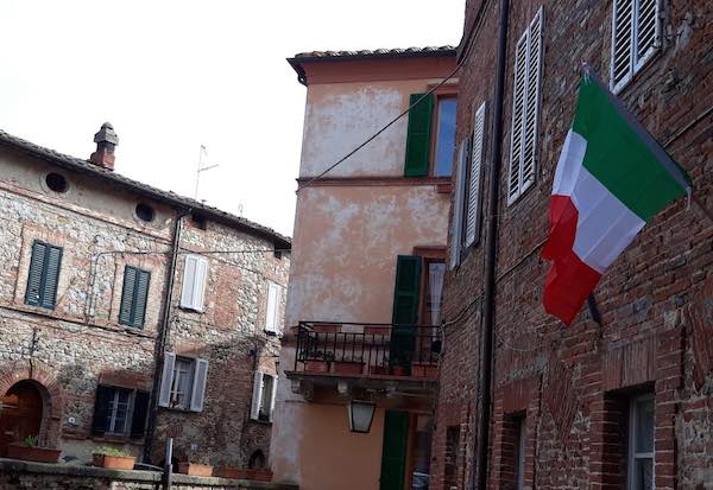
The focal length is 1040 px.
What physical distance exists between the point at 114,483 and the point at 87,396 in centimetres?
683

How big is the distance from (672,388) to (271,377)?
78.3 ft

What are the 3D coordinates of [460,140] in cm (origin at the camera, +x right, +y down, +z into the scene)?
(120, -121, 1197)

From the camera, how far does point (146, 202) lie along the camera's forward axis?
79.3ft

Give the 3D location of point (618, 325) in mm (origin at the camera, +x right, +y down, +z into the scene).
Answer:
(1390, 429, 5496)

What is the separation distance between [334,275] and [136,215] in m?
7.64

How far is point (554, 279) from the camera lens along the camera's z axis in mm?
4660

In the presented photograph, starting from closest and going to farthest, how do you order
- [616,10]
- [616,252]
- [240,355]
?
[616,252] → [616,10] → [240,355]

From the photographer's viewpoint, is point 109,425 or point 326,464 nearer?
point 326,464

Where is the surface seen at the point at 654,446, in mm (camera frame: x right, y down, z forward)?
(1404, 953, 4887)

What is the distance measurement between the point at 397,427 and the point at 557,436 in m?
10.7

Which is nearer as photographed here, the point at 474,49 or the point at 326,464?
the point at 474,49

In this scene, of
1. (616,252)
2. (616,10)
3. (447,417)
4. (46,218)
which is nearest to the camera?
(616,252)

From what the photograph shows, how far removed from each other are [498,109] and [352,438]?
30.6 ft

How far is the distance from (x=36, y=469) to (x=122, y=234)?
8.98 meters

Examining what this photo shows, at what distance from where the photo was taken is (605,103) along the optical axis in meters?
4.34

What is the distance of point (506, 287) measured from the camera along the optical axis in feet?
27.4

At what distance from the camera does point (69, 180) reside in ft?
73.5

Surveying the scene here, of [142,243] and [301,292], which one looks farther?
[142,243]

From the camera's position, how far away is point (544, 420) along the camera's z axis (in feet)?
22.3

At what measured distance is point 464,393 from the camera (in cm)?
1003

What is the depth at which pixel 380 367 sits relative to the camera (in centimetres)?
1656

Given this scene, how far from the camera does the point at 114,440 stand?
2311cm
